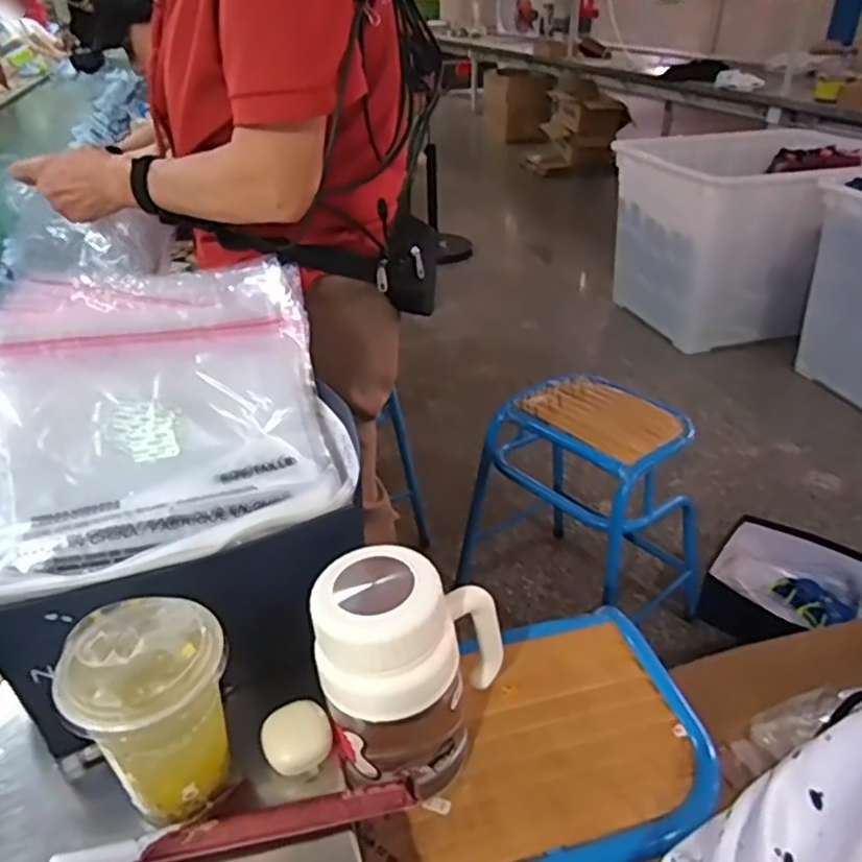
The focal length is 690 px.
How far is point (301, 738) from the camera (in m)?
0.480
